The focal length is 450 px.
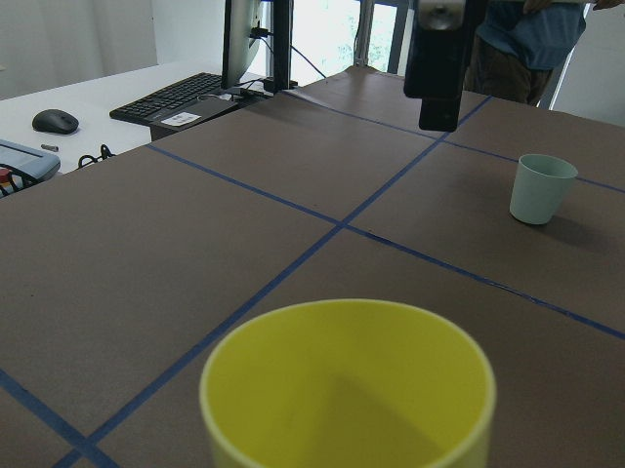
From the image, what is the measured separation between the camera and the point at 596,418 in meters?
0.395

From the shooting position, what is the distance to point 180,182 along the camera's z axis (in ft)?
2.262

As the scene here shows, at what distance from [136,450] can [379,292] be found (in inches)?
11.27

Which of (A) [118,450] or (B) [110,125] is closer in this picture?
(A) [118,450]

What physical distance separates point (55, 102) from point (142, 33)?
119.8cm

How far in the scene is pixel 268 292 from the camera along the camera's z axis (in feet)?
1.642

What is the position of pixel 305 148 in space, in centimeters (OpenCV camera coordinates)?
(-1.3, -16.0, 82.8)

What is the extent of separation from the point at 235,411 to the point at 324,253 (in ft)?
1.500

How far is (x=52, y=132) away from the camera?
3.400ft

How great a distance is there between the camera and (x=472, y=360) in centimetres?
10.7

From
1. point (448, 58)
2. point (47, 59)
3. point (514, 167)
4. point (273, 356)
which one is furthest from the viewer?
point (47, 59)

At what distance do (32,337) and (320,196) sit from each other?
1.346 ft

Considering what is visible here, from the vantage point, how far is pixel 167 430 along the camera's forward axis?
1.170 ft

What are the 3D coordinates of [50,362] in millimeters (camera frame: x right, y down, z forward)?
(-234, 113, 403)

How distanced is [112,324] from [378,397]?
15.11 inches

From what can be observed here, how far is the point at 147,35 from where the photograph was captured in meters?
2.199

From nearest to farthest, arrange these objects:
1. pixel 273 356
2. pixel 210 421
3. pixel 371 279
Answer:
pixel 210 421, pixel 273 356, pixel 371 279

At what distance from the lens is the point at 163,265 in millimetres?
526

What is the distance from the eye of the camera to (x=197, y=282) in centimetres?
50.6

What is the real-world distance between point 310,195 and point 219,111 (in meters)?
0.489

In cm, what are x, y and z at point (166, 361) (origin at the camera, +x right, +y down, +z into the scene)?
(-13.3, 11.4, 41.3)

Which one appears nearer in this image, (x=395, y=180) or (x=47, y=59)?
(x=395, y=180)

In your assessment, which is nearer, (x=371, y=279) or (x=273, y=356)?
(x=273, y=356)
